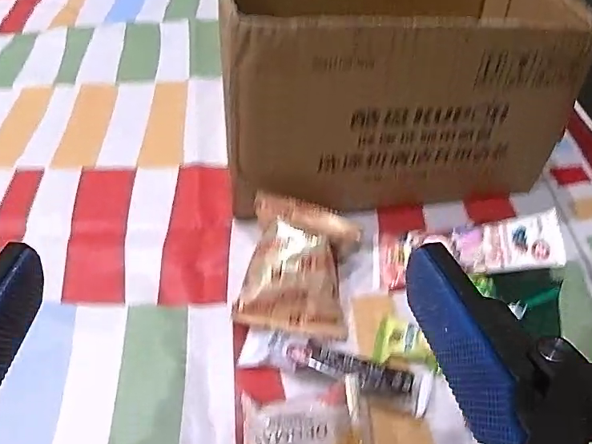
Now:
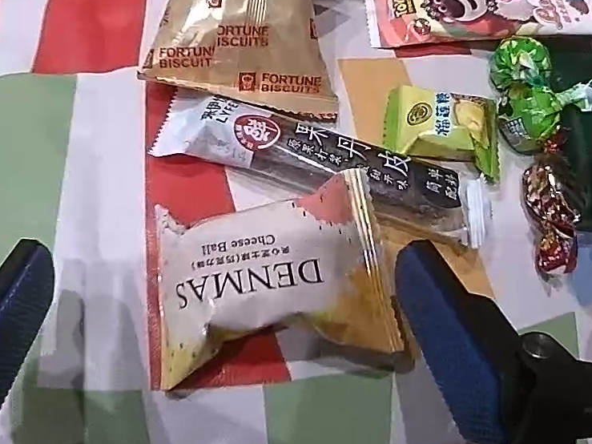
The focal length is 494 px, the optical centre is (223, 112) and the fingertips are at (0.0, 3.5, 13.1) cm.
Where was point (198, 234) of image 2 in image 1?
[266, 411]
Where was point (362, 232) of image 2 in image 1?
[351, 412]
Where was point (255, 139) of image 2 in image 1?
[297, 359]
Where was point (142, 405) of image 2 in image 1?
out of view
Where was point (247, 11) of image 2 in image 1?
[295, 284]
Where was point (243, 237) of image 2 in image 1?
[290, 413]
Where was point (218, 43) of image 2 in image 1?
[277, 301]
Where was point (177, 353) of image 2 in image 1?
out of view
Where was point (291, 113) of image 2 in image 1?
[320, 337]
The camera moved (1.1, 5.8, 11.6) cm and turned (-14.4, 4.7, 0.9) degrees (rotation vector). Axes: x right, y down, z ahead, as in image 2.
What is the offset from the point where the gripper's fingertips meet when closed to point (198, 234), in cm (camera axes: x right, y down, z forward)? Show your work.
In image 1: (266, 411)
Lens distortion: too large to triangulate
Depth ≈ 11.5 cm
Right of the camera = (x - centre x) · depth / focal length = (198 - 223) · 11.5 / 494 = -0.6 cm
Down from the camera = (y - centre y) · depth / focal length = (234 - 112) · 11.5 / 494 = 2.8 cm
From the fingertips = (right, down, depth) - fingertips = (-0.6, 2.8, 11.5) - (0.0, 3.5, 13.1) = (-0.6, -0.7, -1.6) cm
Between the fingers? yes
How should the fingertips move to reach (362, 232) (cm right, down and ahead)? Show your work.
In image 1: (351, 412)
Lens distortion: too large to triangulate
Depth ≈ 11.4 cm
Right of the camera ≈ 3.4 cm
Down from the camera ≈ 2.9 cm
From the fingertips = (right, down, depth) - fingertips = (3.4, 2.9, 11.4) - (0.0, 3.5, 13.1) = (3.4, -0.6, -1.7) cm
Between the fingers? maybe
